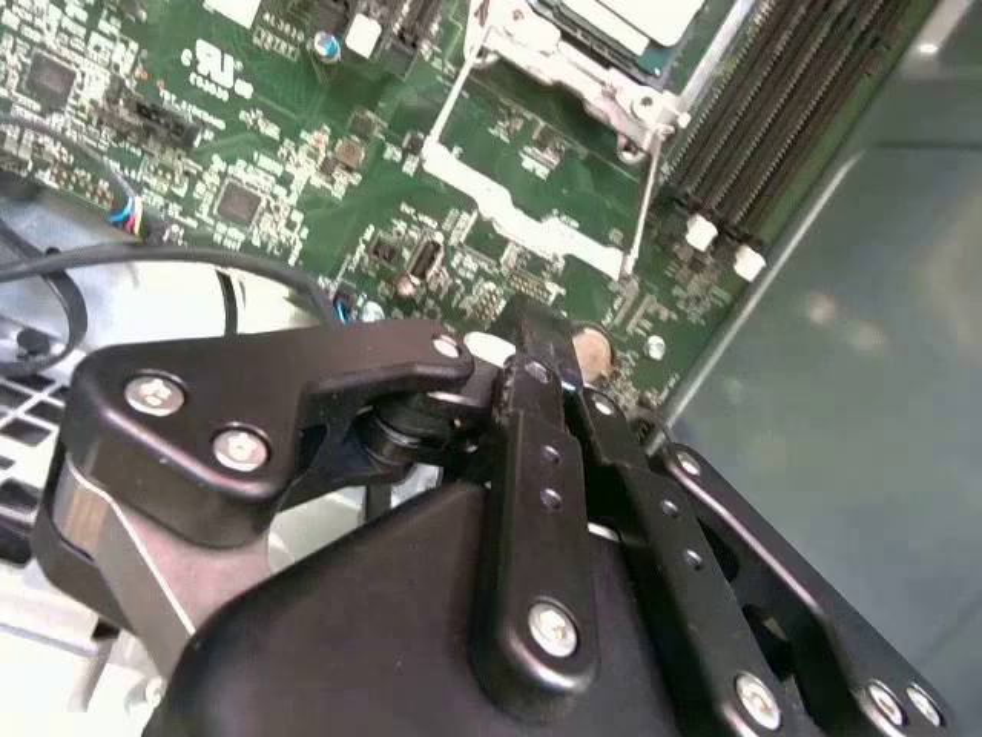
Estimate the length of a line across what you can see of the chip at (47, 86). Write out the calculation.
Physical span ≈ 1.3 cm
Edge pixels: (42, 103), (56, 61)
Span in pixels = sqrt((56 - 42)^2 + (103 - 61)^2) = 44 px
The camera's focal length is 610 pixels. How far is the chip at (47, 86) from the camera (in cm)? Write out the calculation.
Distance from the camera = focal length * physical span / span in pixels = 610 * 1.3 / 44 = 18.0 cm
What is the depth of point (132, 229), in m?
0.170
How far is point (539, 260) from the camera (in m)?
0.206
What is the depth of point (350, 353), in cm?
9.7
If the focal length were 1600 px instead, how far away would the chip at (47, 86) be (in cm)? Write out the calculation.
Distance from the camera = focal length * physical span / span in pixels = 1600 * 1.3 / 44 = 47.3 cm
